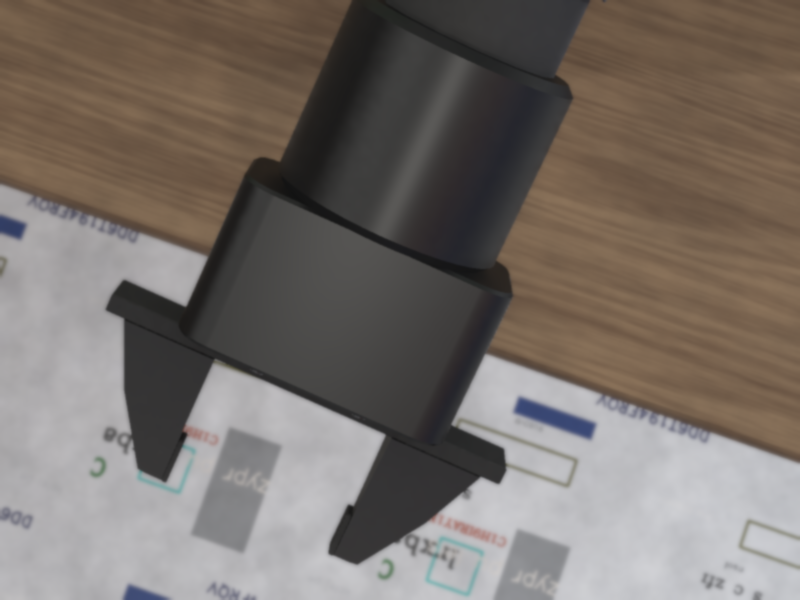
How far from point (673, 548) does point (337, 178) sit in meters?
1.27

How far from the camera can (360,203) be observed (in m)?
0.56

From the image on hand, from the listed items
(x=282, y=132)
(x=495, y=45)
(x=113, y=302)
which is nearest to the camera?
(x=495, y=45)

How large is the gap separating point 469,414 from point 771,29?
32.22 inches

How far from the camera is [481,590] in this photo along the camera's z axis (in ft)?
5.81

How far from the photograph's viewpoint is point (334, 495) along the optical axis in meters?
1.78

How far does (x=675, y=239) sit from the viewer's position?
3.303ft

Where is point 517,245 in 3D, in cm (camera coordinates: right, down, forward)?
(6.1, -2.8, 100.6)

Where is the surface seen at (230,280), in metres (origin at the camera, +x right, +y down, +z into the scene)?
(-0.050, -0.006, 0.575)

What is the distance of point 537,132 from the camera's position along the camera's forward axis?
1.860 ft

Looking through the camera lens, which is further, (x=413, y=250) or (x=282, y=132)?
(x=282, y=132)

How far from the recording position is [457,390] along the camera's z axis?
583 mm

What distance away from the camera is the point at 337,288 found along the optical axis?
0.57 metres

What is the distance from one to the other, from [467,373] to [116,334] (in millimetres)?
1247

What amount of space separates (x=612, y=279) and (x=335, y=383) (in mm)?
444

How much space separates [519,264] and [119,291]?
434mm

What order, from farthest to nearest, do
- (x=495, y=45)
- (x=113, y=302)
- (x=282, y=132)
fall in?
1. (x=282, y=132)
2. (x=113, y=302)
3. (x=495, y=45)

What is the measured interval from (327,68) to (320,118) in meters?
0.02

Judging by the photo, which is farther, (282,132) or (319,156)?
(282,132)

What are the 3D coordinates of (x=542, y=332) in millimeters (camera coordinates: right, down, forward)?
(74, 17, 1001)

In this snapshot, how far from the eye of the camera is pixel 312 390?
58.1cm

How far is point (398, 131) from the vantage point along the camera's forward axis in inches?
21.82

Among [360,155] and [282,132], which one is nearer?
[360,155]
